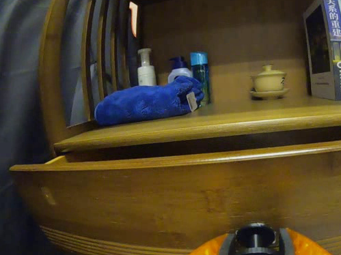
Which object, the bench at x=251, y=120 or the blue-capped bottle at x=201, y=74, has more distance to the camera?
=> The blue-capped bottle
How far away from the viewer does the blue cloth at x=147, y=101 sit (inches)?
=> 14.9 inches
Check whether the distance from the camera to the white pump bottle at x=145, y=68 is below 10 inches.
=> No
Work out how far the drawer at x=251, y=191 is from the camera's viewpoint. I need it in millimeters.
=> 125 millimeters
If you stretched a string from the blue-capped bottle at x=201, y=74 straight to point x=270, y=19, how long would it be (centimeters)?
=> 26.5 centimeters
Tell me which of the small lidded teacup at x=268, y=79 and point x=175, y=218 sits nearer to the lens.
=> Point x=175, y=218
